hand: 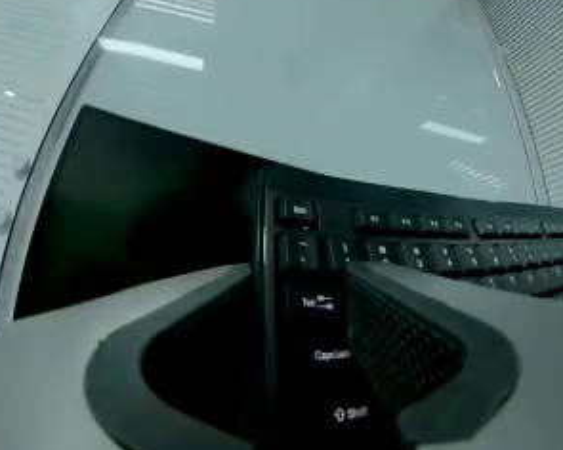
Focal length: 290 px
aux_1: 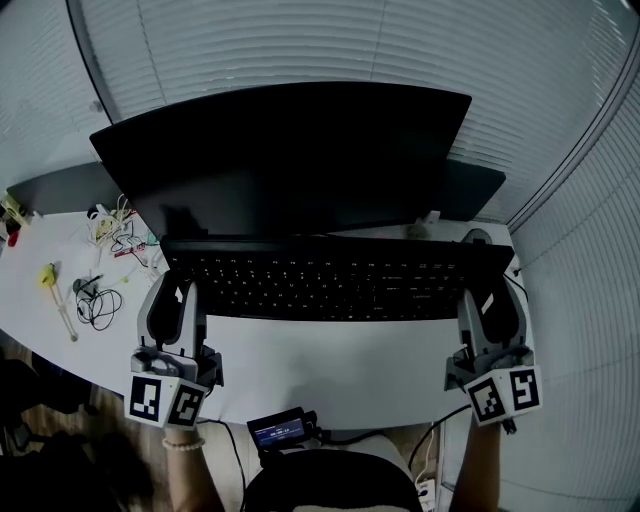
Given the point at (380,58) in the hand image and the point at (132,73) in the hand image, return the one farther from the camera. The point at (380,58) in the hand image.
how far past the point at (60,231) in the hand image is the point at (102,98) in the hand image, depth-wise 0.240 metres.
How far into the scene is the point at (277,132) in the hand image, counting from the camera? 0.548 metres.
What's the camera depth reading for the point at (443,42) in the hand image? 0.737 metres.
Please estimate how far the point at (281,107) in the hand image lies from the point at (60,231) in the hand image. 0.456 metres.
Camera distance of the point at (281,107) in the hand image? 0.557 metres.
